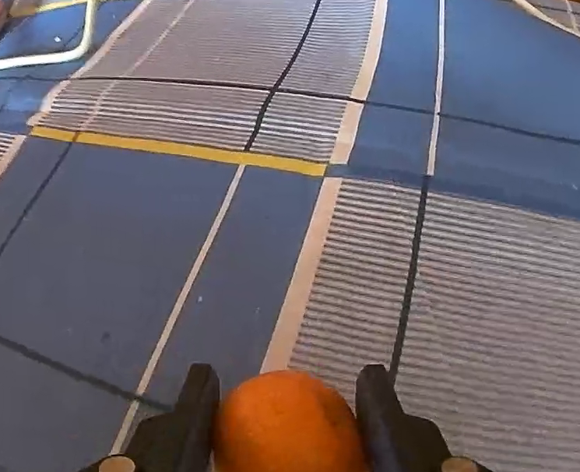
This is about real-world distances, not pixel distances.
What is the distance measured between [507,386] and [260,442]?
0.278ft

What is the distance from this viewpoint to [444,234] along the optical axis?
0.170 m

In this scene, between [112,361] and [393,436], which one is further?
[112,361]

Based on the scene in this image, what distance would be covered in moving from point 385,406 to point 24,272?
0.519 feet

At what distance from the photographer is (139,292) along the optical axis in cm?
17.0

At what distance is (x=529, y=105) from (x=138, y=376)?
20.6cm

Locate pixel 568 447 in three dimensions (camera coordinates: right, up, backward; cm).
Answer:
(8.6, -6.4, -11.9)

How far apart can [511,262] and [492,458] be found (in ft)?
0.234

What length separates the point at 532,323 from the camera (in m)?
0.146

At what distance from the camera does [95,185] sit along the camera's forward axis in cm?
20.5

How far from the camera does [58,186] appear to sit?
20.7 centimetres

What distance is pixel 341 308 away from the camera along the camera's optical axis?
0.159 meters

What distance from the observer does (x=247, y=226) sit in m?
0.183

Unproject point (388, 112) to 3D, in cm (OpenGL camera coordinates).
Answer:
(4.5, 5.7, -21.2)

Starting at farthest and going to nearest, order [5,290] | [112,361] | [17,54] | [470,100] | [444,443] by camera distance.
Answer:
[17,54] → [470,100] → [5,290] → [112,361] → [444,443]

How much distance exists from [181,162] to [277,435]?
14.2 cm

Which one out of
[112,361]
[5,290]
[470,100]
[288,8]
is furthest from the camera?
[288,8]

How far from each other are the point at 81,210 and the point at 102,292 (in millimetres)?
46

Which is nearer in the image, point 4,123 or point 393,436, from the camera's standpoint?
point 393,436

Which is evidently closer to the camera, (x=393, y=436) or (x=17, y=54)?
(x=393, y=436)

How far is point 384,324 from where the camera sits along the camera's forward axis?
154 millimetres

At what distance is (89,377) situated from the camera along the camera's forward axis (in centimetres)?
15.0

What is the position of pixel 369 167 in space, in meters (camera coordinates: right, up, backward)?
(0.032, 0.028, -0.193)
